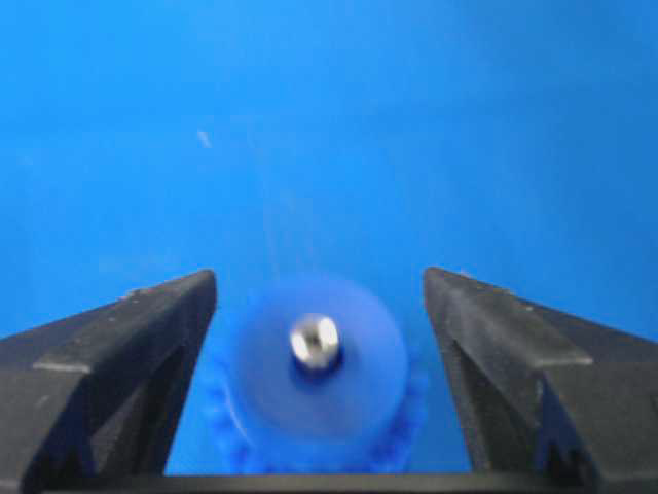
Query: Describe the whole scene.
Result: A rounded blue part with a ridged, toothed edge sits between two dark gripper fingers. A small pale metallic tip shows at its center. The background is a smooth, bright blue surface with a faint horizontal band across it.
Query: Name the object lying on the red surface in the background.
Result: The background surface is blue, not red.
Query: Which of point (286, 430) and point (265, 256) is at the front, depth-wise?
Result: point (286, 430)
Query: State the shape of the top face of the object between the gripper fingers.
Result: Round, like a disc
Query: Which one is less deep in the scene, the blue hub at (350, 395) or point (28, 266)?
Result: the blue hub at (350, 395)
